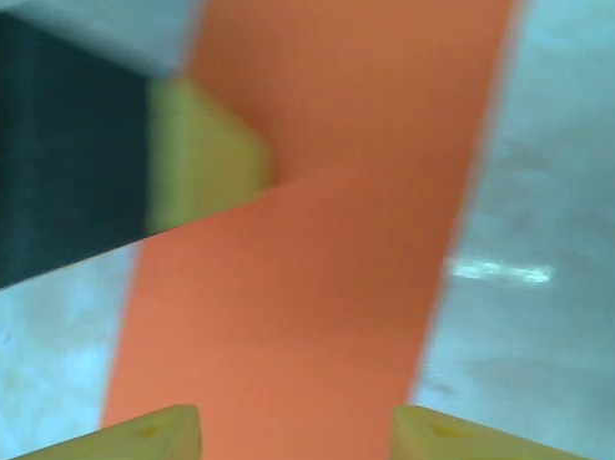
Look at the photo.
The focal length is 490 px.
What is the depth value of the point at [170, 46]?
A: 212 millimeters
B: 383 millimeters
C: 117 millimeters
A: 212 millimeters
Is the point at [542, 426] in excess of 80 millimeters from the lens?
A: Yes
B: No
A: Yes
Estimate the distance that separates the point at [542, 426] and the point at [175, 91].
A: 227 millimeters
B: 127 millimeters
B: 127 millimeters
